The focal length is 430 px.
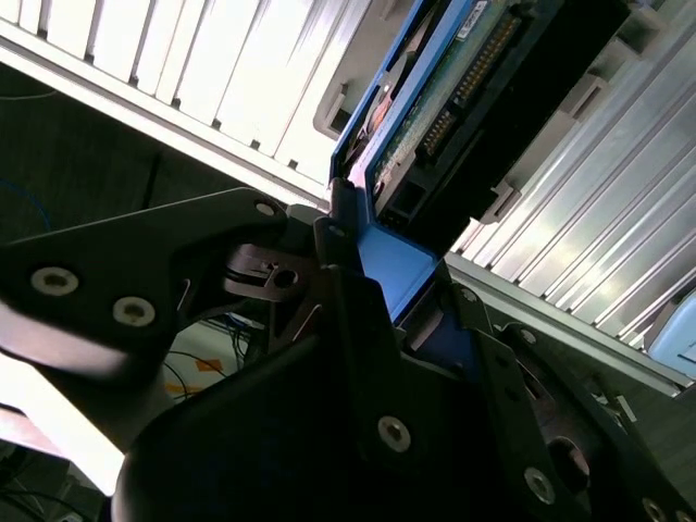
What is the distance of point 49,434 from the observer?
7.2 cm

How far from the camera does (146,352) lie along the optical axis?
0.07 m

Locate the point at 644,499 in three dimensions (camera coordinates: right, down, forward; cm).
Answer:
(5.8, 4.7, 8.4)

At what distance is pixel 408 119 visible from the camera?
0.15 meters

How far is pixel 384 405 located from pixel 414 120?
0.333ft

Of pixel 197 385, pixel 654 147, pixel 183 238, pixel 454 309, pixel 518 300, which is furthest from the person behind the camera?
pixel 197 385

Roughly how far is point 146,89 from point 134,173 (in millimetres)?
1011

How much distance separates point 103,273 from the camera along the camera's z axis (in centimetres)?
7.3

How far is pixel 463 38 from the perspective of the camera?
0.425 ft

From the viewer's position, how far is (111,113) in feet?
1.30

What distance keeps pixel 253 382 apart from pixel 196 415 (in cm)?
1.1

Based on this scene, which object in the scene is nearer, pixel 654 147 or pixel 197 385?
pixel 654 147

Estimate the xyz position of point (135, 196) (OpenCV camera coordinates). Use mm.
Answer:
(-655, -193, 1322)

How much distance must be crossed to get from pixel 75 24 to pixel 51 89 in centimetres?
103.2

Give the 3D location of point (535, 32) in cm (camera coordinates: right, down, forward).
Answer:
(4.6, -5.6, 10.5)

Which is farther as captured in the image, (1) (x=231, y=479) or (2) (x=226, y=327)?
(2) (x=226, y=327)

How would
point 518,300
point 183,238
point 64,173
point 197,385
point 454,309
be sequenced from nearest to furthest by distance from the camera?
point 183,238, point 454,309, point 518,300, point 64,173, point 197,385

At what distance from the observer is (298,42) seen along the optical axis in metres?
0.36

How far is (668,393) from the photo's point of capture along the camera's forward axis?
55.5cm

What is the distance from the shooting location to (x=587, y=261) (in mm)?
465

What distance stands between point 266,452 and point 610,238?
487 mm

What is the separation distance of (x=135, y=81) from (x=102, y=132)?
1000 millimetres

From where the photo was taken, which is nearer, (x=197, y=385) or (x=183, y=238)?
(x=183, y=238)
